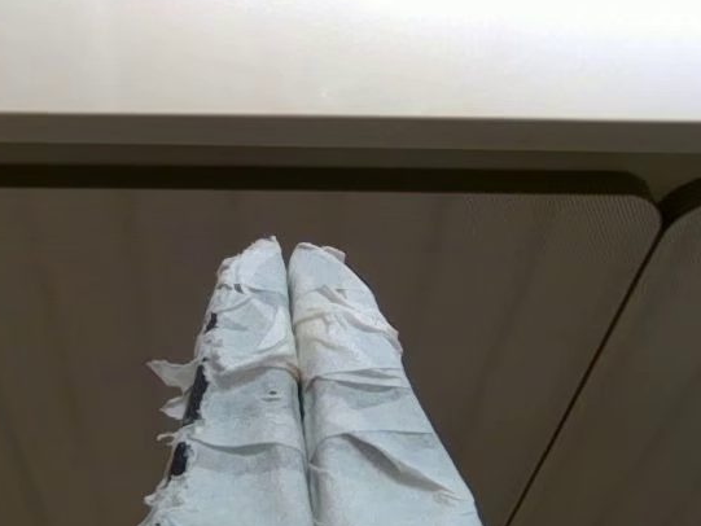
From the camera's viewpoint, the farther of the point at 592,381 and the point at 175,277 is the point at 592,381.
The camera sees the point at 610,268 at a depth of fifteen inches.
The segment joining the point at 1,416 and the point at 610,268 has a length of twelve inches.
